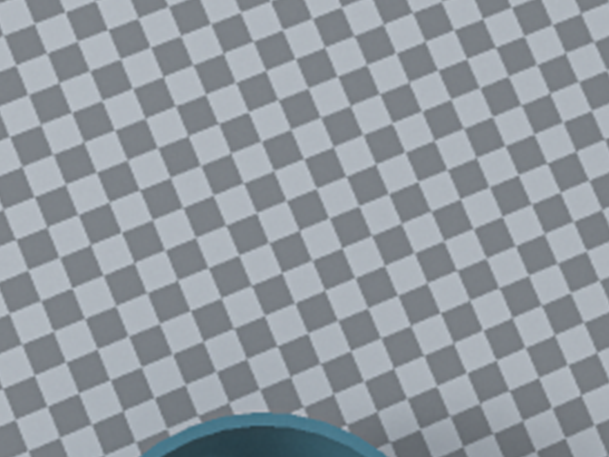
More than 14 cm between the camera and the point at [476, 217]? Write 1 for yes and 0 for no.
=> 1
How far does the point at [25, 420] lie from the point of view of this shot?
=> The point at [25, 420] sits about 24.4 cm away.
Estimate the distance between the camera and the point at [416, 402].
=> I'd estimate 25.2 cm.
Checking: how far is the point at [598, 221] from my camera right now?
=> The camera is 26.4 cm from the point at [598, 221].
